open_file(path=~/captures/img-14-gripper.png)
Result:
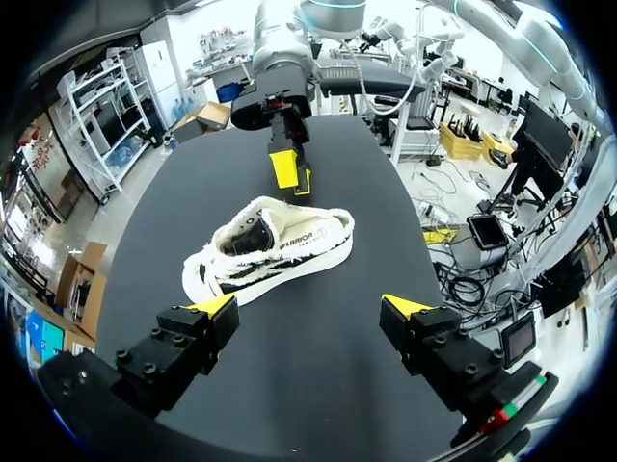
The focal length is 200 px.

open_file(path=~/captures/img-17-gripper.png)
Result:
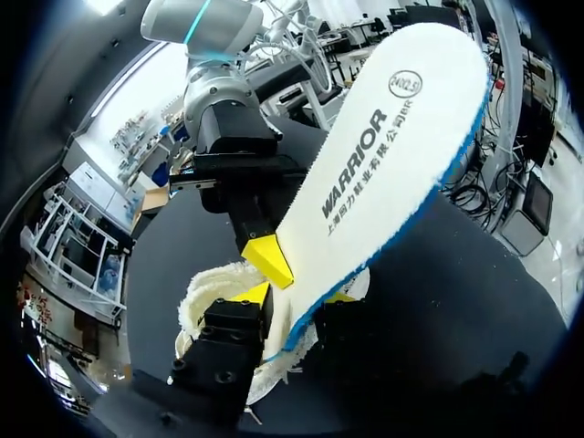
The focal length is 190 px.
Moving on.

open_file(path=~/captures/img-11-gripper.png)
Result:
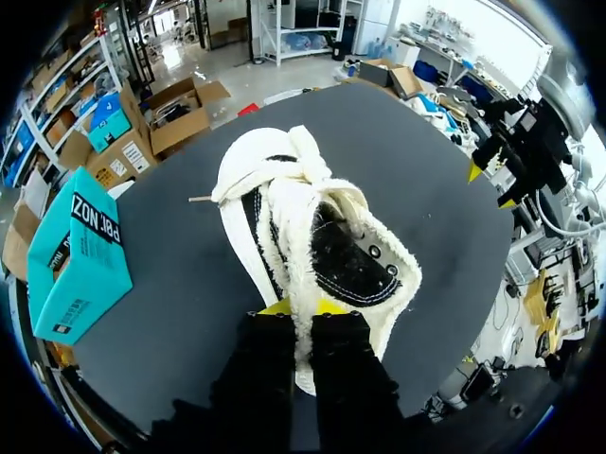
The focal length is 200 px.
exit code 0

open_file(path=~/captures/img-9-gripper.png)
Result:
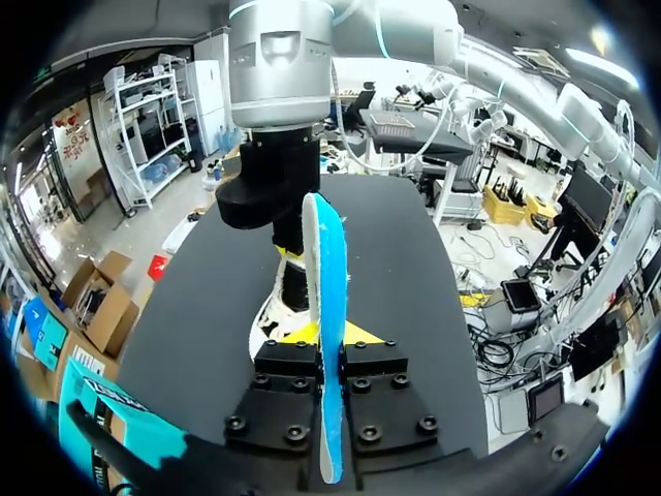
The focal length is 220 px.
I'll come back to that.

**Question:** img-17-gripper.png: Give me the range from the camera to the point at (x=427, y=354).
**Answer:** 10.2cm

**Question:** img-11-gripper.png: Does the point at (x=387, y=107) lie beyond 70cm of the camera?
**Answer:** no

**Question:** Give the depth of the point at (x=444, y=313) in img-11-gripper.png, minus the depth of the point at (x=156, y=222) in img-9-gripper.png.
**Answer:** -167.0cm

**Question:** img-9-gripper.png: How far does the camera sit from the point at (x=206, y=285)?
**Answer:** 40.8cm

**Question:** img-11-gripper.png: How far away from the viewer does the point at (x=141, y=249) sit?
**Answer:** 27.0cm

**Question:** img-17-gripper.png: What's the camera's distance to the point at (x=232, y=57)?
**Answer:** 18.9cm

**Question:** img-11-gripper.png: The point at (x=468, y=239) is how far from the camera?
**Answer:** 30.0cm

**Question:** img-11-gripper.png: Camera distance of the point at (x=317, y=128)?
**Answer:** 40.7cm

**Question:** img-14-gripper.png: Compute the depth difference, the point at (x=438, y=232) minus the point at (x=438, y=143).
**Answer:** -35.2cm

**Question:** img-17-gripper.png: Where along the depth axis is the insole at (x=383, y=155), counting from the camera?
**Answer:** 5.8cm

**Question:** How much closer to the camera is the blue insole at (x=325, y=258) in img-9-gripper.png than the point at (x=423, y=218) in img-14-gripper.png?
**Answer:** 116.5cm

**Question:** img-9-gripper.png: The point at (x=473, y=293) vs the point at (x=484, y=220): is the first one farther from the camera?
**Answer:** no

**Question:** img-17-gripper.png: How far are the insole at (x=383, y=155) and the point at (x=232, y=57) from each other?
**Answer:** 26.3cm

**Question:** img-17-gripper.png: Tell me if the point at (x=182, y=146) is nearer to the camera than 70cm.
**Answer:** no

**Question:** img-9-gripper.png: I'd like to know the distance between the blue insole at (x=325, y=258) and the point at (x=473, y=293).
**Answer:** 149.2cm

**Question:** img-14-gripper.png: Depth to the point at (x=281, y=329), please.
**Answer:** 24.1cm

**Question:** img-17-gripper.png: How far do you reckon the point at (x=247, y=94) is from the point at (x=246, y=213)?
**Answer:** 15.0cm

